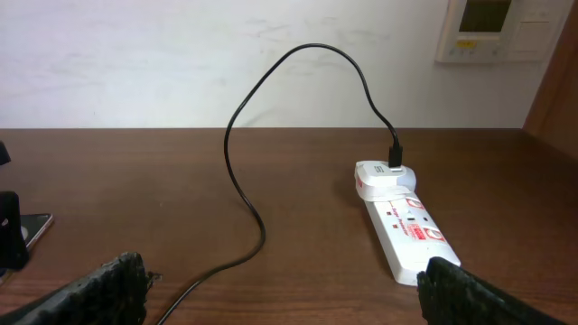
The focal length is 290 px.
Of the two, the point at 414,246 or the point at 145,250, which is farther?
the point at 145,250

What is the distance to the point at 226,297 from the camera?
27.1 cm

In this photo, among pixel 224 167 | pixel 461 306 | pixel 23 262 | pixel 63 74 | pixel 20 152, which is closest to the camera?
pixel 461 306

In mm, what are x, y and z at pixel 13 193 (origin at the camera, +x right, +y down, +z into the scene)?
(-252, 30, 268)

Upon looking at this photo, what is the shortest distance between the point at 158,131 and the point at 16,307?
38.7 centimetres

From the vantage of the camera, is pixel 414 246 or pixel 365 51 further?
pixel 365 51

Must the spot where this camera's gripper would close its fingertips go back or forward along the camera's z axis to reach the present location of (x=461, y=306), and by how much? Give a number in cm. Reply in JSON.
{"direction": "back", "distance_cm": 2.0}

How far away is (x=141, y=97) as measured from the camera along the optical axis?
1.891ft

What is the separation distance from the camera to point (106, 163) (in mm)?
481

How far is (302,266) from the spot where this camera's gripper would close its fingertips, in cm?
22.2

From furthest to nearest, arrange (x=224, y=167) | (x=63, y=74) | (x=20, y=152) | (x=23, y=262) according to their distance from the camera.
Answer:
1. (x=63, y=74)
2. (x=20, y=152)
3. (x=224, y=167)
4. (x=23, y=262)

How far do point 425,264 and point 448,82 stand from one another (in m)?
0.443

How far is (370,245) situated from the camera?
33.0 centimetres

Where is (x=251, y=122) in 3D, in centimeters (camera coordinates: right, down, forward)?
(-7.2, -8.1, 60.9)

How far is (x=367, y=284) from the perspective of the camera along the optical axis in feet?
0.933

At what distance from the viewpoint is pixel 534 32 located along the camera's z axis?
21.29 inches

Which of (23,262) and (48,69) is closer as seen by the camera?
(23,262)

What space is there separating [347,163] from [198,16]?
1.192ft

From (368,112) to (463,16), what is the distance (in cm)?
23.5

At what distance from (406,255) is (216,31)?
47.0 centimetres

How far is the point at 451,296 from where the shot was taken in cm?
7.9

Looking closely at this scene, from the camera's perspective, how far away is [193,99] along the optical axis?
0.582m

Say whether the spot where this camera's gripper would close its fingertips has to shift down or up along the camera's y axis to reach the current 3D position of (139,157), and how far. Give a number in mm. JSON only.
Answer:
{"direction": "up", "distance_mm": 42}

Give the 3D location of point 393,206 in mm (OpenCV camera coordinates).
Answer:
(127, 53, 346)

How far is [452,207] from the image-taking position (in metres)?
0.395

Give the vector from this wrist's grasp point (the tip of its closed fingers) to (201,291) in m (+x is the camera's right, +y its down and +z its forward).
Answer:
(-0.080, 0.088, 0.182)

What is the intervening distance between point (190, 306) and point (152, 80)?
44.6 cm
